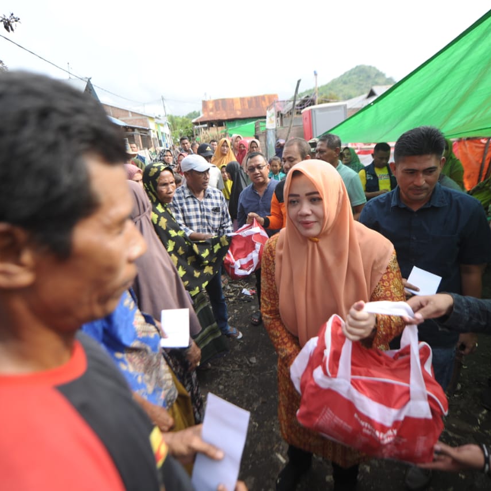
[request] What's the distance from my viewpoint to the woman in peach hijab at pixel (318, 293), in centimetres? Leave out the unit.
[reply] 147.7
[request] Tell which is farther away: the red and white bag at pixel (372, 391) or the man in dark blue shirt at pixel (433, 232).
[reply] man in dark blue shirt
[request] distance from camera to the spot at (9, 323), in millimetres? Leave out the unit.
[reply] 637
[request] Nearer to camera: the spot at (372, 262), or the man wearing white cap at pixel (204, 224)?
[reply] spot at (372, 262)
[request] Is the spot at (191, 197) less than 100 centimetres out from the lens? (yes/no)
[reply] no
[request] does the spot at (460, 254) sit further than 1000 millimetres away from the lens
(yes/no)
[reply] yes
